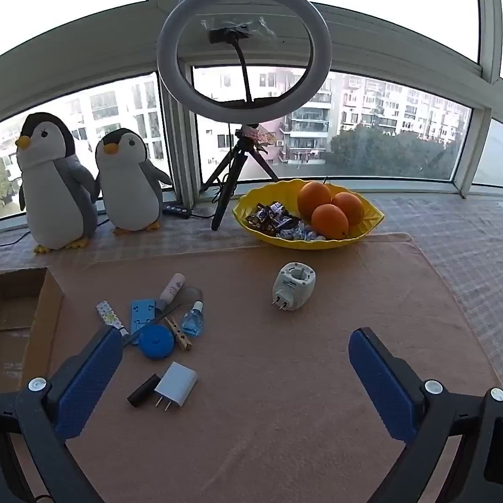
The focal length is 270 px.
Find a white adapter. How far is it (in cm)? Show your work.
Position in the image: (295, 282)
Edge pixels: (276, 279), (311, 294)
Size in the image = √((311 - 276)² + (294 - 279)²) = 38 px
Actual size ≈ 5.5 cm
Depth = focal length · actual size / size in the image = 270 · 5.5 / 38 = 39.1 cm
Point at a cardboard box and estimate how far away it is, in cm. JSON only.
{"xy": [17, 306], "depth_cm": 38.4}
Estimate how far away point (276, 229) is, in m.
0.50
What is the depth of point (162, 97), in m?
0.46
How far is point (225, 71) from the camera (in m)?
0.46
